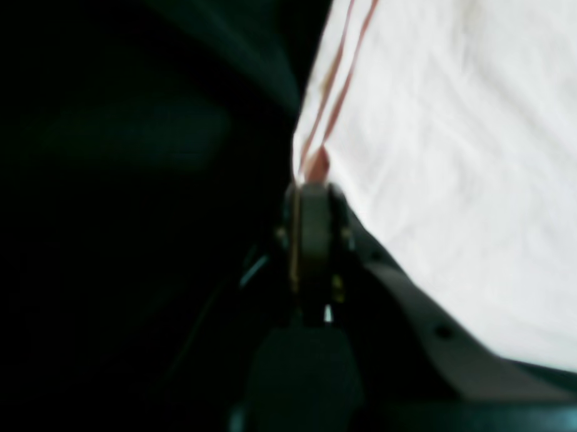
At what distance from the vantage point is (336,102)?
0.126m

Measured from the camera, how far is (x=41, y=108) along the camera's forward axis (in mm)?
122

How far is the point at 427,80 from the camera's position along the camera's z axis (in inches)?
5.15

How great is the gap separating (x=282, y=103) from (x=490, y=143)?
0.088 metres

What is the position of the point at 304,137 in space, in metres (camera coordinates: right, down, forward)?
(0.006, -0.030, 0.129)

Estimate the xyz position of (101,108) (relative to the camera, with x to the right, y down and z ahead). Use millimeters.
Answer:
(-66, -38, 124)

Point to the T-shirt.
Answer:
(513, 181)

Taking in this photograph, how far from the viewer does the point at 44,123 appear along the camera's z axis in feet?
0.401

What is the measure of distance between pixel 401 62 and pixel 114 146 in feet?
0.364

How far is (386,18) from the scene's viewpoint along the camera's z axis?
0.430 ft

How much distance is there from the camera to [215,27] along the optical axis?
127mm

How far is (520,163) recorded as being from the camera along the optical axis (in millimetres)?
141

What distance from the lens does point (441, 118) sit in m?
0.133

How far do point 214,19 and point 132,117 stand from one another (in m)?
0.046

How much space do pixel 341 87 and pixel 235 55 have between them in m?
0.041
